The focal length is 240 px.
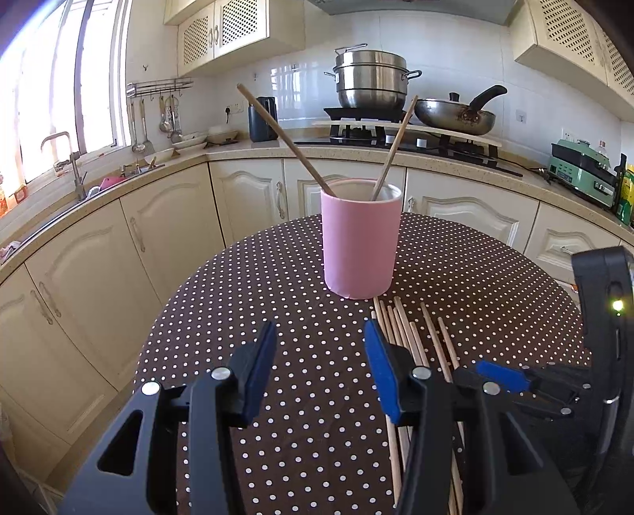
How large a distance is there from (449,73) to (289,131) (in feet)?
3.044

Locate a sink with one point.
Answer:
[54,208]

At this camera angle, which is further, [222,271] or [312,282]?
[222,271]

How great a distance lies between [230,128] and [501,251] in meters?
1.565

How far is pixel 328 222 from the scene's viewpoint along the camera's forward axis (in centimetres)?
23.0

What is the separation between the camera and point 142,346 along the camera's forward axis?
2.582ft

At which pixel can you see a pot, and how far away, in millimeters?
[373, 79], 648 millimeters

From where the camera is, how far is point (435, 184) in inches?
23.02

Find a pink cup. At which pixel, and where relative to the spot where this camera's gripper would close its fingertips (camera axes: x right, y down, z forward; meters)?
(359,238), offset (0.037, -0.059, 0.089)

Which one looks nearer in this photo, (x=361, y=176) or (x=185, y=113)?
(x=361, y=176)

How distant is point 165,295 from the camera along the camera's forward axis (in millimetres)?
877

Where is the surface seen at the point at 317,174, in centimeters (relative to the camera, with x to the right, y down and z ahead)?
(-0.2, -8.5, 22.0)

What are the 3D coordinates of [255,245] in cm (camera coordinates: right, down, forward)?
(-9.8, -3.0, 36.6)

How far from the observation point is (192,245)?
966mm

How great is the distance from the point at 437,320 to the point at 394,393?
0.593 ft

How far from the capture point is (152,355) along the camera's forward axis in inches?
7.55

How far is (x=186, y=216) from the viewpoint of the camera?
89.6 cm

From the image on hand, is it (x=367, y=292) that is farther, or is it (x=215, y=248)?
(x=215, y=248)

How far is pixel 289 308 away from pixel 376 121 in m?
0.715

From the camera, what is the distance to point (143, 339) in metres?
0.792

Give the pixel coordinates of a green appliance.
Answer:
[583,170]

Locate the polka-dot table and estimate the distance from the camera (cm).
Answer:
(258, 285), 28.5 cm
